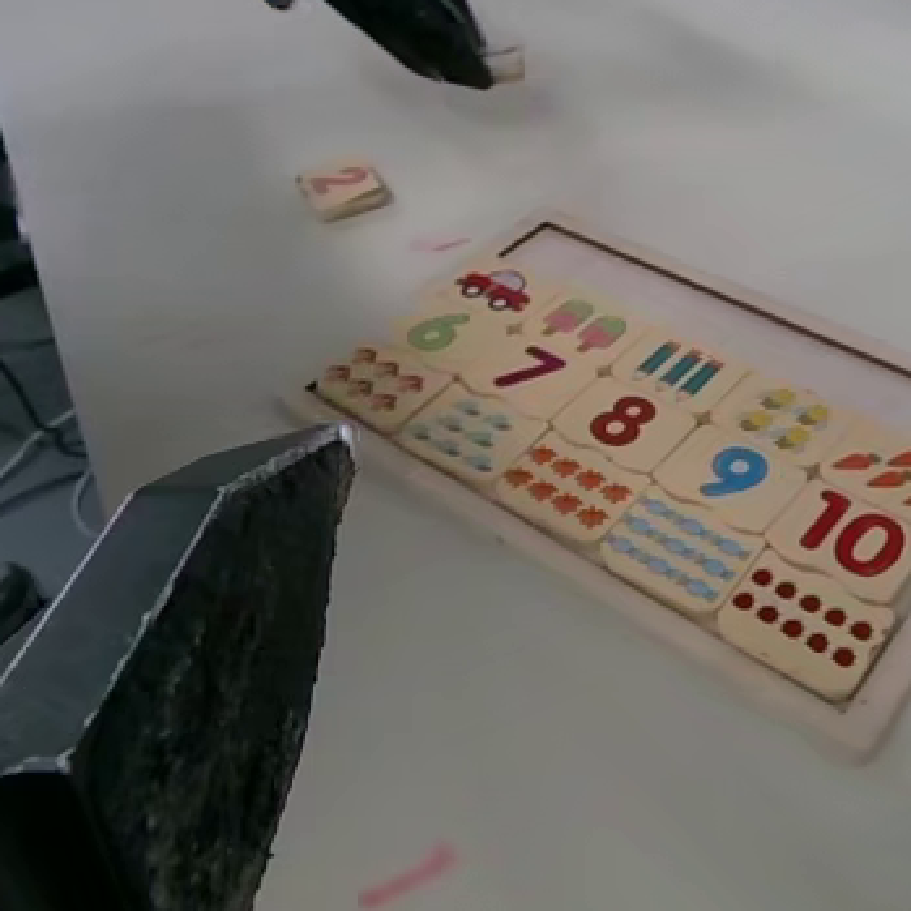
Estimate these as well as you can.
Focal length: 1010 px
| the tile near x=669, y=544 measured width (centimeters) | 3.4 |
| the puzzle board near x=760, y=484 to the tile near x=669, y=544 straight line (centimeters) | 3.2 |
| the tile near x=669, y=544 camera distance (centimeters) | 25.6 |
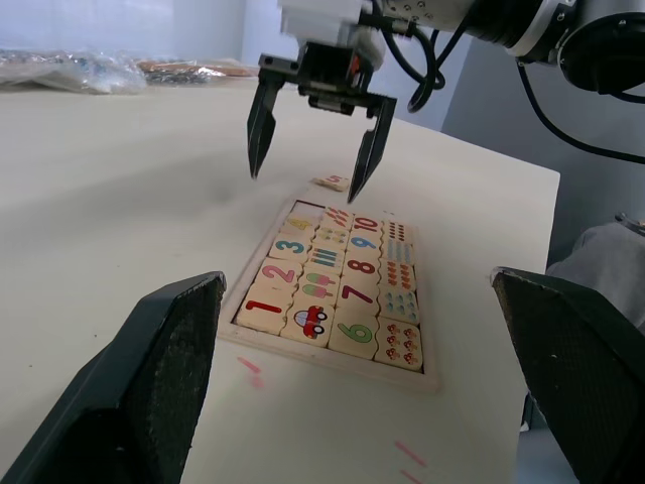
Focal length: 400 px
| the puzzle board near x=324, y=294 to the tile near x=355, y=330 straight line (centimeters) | 3.4 |
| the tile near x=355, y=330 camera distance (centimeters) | 24.0 |
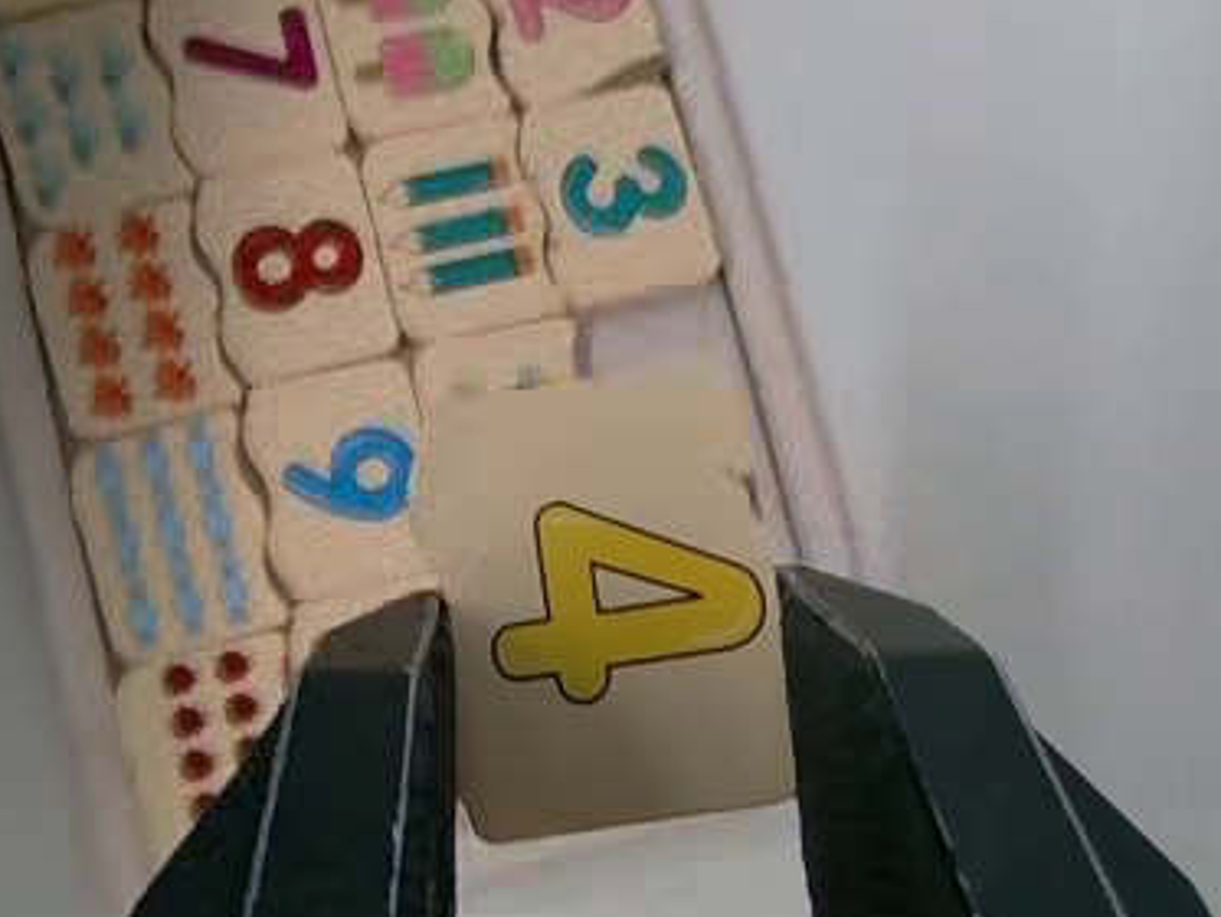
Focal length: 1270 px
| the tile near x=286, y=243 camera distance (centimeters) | 20.5 |
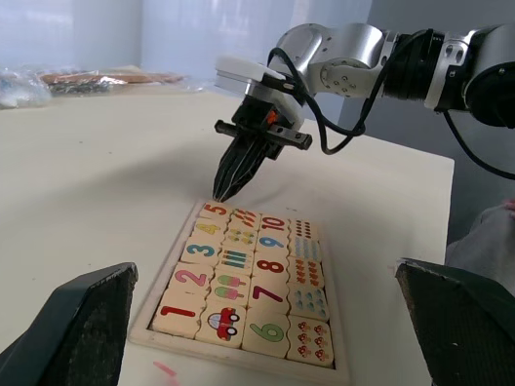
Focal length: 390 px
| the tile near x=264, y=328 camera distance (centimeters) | 23.9 |
